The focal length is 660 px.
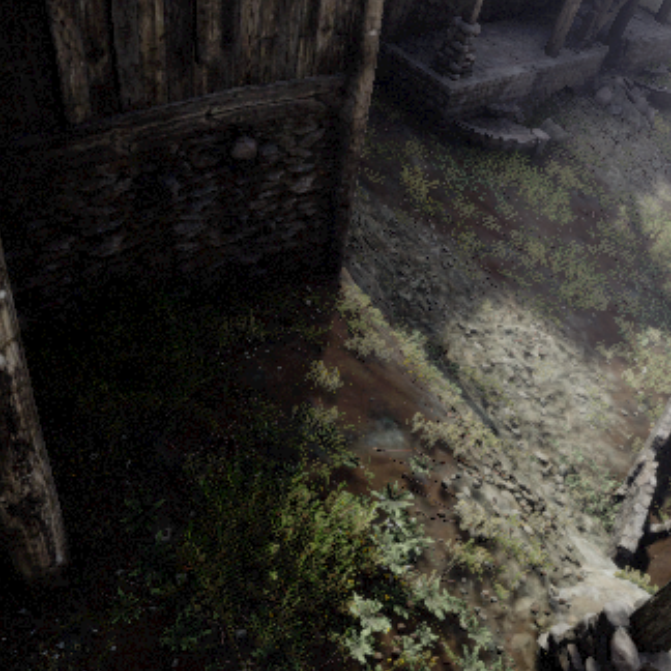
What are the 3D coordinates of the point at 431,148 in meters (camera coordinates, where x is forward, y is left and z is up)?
(15.69, -2.37, 4.44)

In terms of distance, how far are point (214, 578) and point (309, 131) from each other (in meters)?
4.96

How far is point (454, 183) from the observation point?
49.1 ft

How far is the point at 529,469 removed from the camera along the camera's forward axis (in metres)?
10.2

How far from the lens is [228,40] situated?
648 centimetres

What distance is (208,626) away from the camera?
5.74m

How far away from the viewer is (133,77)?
610cm

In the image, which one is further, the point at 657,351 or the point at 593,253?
the point at 593,253

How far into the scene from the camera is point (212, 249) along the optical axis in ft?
26.6

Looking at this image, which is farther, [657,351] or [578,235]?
[578,235]

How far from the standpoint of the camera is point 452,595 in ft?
20.4

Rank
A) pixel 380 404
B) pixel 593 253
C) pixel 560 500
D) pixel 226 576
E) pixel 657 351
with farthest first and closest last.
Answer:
pixel 593 253 → pixel 657 351 → pixel 560 500 → pixel 380 404 → pixel 226 576

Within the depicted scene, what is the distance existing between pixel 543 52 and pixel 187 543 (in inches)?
708

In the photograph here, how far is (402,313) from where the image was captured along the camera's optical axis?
1184cm

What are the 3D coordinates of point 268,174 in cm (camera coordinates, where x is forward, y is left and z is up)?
(794, 70, 184)

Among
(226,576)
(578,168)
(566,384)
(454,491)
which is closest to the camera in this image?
(226,576)

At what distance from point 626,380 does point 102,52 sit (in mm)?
10936

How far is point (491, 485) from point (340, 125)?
470 centimetres

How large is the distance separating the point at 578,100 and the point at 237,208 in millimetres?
16569

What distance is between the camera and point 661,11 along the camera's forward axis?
79.6ft

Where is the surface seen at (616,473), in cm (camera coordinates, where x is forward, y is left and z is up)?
(1091, -494, -243)

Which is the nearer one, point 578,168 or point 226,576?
point 226,576

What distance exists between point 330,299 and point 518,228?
7456 mm
